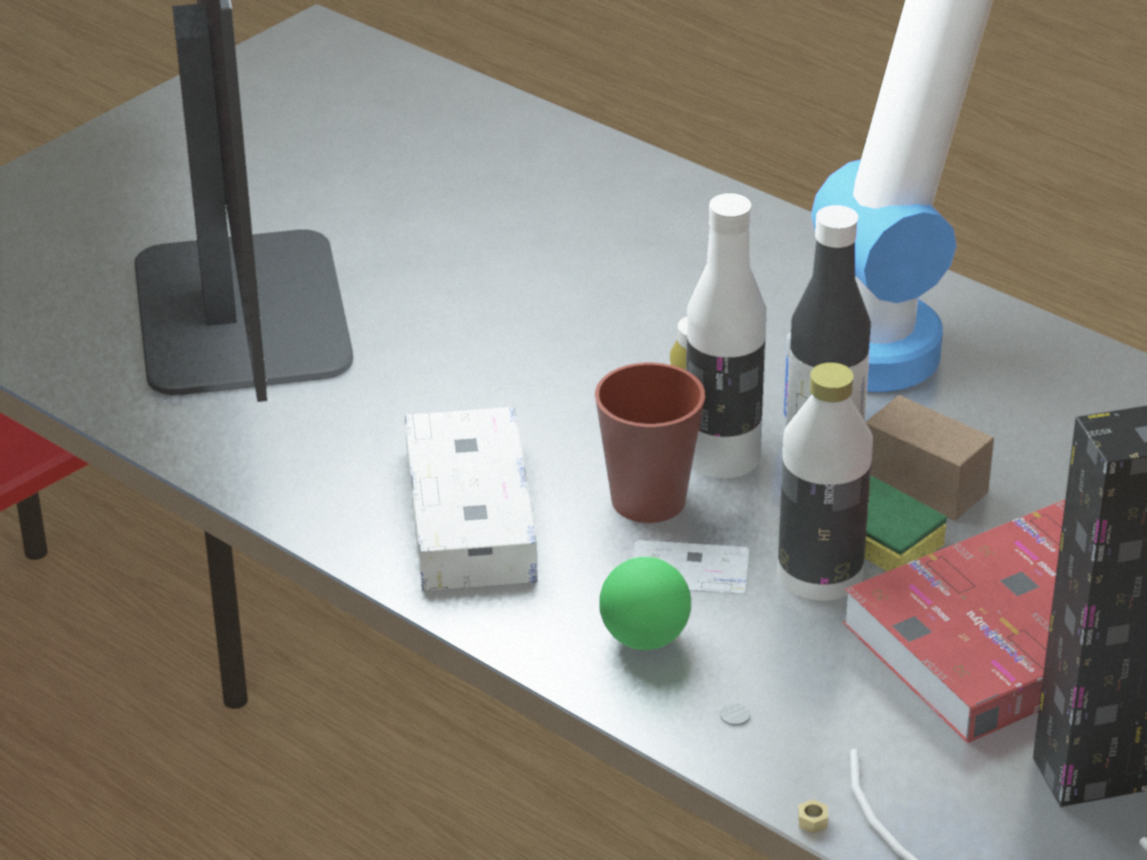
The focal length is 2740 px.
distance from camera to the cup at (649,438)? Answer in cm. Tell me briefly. Somewhere near 203 centimeters.
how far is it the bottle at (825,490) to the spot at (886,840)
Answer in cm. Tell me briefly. 27 centimeters or so.
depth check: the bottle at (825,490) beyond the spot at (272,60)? No
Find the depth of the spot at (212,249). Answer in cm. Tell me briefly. That's 225 centimeters.
